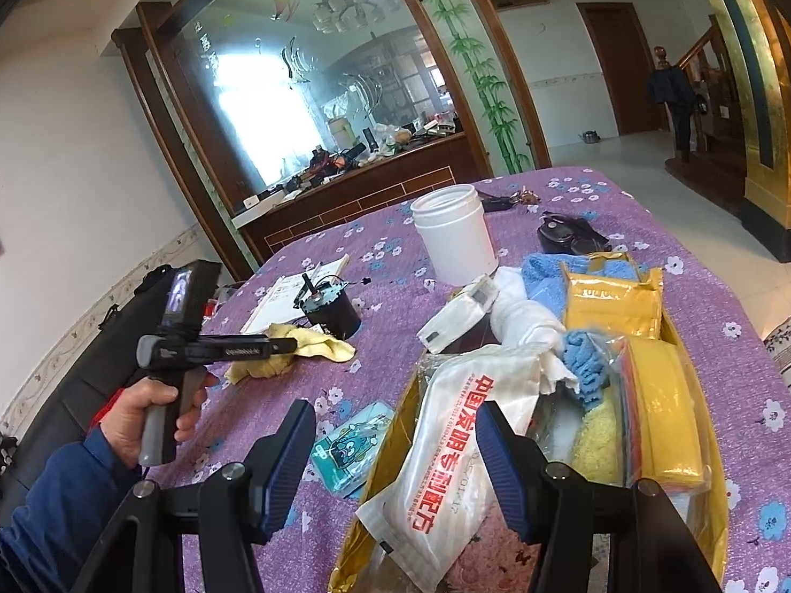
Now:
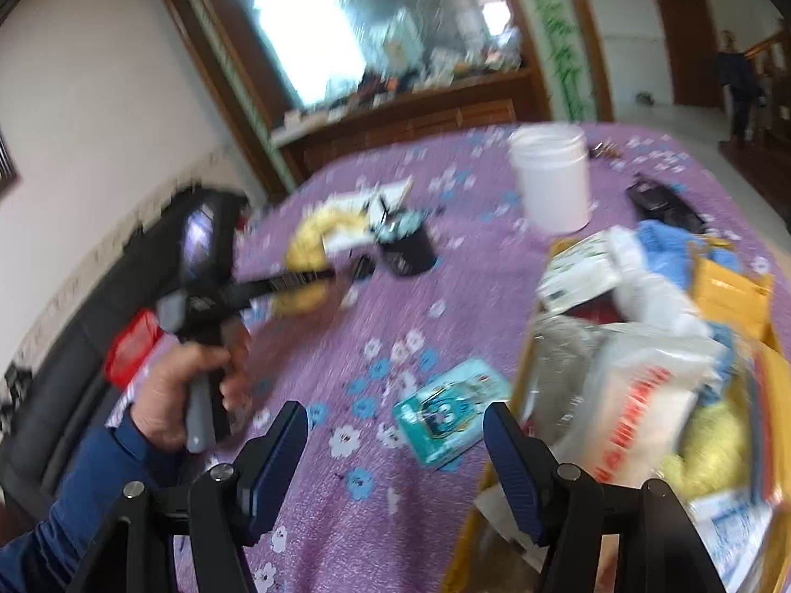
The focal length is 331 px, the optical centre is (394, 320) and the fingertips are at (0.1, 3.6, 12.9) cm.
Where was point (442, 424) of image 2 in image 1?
[345, 457]
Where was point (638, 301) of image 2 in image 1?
[503, 328]
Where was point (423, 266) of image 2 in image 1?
[348, 332]
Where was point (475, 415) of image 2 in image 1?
[370, 447]
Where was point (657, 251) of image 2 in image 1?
[540, 280]
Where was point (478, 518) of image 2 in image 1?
[359, 527]
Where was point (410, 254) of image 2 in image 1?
[333, 321]
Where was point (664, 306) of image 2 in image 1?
[519, 326]
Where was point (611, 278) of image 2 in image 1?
[476, 312]
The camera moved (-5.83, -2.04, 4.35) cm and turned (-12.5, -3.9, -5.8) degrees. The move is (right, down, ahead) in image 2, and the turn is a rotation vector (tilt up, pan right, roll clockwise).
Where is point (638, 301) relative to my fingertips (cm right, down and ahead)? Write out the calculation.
In image 1: (503, 328)
Lens distortion: too large to triangulate
Estimated depth ≈ 15.6 cm
Right of the camera ≈ 14.4 cm
Down from the camera ≈ -1.1 cm
From the fingertips = (right, down, depth) - fingertips = (14.4, -1.1, 15.6) - (0.1, 3.6, 12.9) = (14.3, -4.7, 2.7) cm
Would the fingertips close on that exact spot? no
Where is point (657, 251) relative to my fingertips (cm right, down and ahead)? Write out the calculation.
In image 1: (540, 280)
Lens distortion: too large to triangulate
Estimated depth ≈ 18.8 cm
Right of the camera ≈ 20.0 cm
Down from the camera ≈ -5.2 cm
From the fingertips = (right, down, depth) - fingertips = (20.0, -5.2, 18.8) - (0.1, 3.6, 12.9) = (19.9, -8.8, 5.9) cm
Would the fingertips close on that exact spot? no
